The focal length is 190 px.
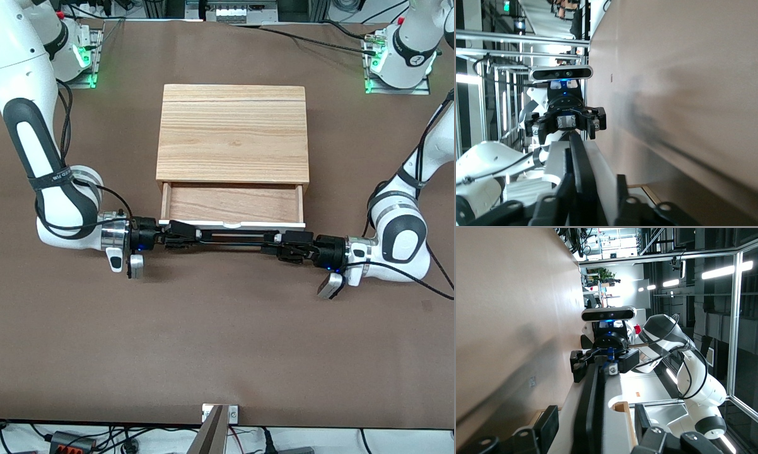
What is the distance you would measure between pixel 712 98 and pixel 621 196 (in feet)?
0.546

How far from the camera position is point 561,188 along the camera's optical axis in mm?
133

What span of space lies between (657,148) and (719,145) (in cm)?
14.9

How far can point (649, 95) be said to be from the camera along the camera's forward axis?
0.391 m

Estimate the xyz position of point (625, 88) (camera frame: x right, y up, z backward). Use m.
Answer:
(0.051, 0.070, -0.541)

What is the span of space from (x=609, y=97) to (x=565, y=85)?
392 millimetres

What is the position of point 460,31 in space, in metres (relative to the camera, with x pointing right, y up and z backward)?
(-0.835, 0.464, -1.103)

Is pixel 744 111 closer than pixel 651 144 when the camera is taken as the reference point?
Yes

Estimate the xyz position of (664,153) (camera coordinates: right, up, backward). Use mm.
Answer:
(99, -70, -330)

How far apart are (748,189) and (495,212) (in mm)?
207

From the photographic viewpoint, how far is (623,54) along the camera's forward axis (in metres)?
0.558

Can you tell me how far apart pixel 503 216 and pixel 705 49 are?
256mm

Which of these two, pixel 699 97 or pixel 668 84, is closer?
pixel 699 97

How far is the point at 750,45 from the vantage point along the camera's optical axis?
0.580 ft

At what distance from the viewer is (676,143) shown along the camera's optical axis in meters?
0.296

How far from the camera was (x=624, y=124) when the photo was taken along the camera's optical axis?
0.547 m

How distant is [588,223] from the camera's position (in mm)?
119

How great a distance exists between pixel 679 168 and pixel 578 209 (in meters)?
0.210

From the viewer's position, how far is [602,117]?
30.9cm

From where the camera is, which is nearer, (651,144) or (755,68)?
(755,68)

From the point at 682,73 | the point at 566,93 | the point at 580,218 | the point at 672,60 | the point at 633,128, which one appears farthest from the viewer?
the point at 633,128

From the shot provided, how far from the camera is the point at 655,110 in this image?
364 millimetres

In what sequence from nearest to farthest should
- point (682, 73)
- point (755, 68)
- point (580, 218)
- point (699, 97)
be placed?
point (580, 218) < point (755, 68) < point (699, 97) < point (682, 73)
